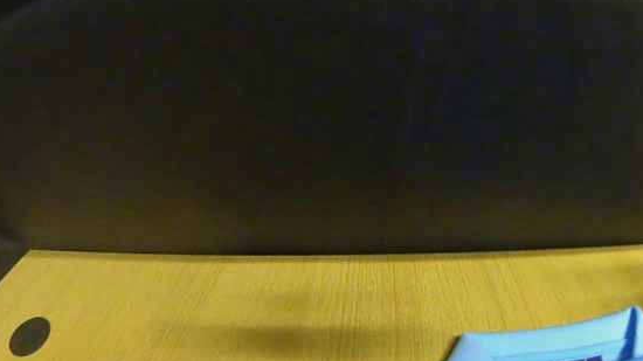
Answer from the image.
How far from the camera would you say pixel [580, 112] is? Give it in mm. Answer in a sentence.
Answer:
From the viewpoint of this photo, pixel [580, 112] is 174 mm away.
How far from the camera would you say pixel [566, 159] is? Give it in mm. Answer in a sentence.
Answer:
From the viewpoint of this photo, pixel [566, 159] is 199 mm away.
How far from the camera would you say pixel [50, 228] is? Give it in mm. Answer in a sentence.
Answer:
From the viewpoint of this photo, pixel [50, 228] is 293 mm away.
How far from the camera would you say pixel [613, 248] is? Give it in mm. Answer in a sentence.
Answer:
From the viewpoint of this photo, pixel [613, 248] is 263 mm away.
How far from the camera would you say pixel [173, 193] is? Give it in mm. Answer in a sentence.
Answer:
From the viewpoint of this photo, pixel [173, 193] is 249 mm away.
